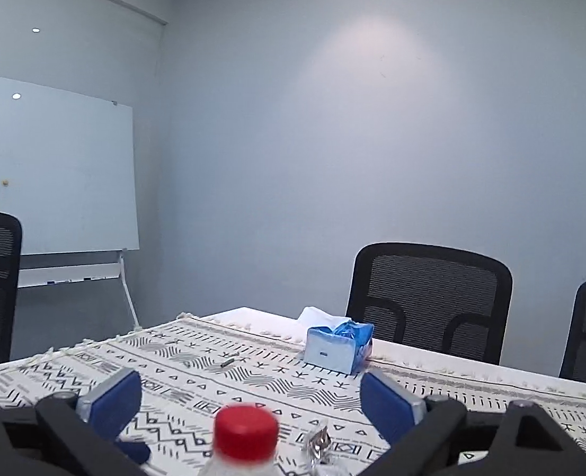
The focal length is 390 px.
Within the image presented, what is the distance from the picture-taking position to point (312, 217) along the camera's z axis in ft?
6.181

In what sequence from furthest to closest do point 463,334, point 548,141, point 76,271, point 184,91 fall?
point 184,91 → point 76,271 → point 548,141 → point 463,334

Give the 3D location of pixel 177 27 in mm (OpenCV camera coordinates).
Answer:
(-734, -1450, 2348)

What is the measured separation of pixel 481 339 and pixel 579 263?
833mm

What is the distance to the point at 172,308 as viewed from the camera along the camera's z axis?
7.269 ft

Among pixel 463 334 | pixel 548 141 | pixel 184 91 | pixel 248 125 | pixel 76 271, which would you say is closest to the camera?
pixel 463 334

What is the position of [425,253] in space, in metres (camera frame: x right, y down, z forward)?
(0.362, 0.037, 1.051)

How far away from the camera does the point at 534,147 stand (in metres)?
1.442

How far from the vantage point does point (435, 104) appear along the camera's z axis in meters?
1.650

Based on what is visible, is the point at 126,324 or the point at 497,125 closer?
the point at 497,125

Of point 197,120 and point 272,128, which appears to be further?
point 197,120

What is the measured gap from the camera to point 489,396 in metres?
0.644

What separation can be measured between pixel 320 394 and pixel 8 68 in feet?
6.721

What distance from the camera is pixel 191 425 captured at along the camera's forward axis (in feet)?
1.507

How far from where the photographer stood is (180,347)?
741 millimetres

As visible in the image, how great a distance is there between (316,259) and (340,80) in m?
0.891

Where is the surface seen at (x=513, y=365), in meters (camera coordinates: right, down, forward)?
(0.954, 0.508, 1.446)

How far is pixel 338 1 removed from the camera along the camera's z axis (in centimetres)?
187.1

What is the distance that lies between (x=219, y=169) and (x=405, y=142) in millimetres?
990

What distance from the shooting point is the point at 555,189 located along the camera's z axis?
1.400 metres

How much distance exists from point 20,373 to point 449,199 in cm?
161.4

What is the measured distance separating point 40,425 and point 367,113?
187.9 cm
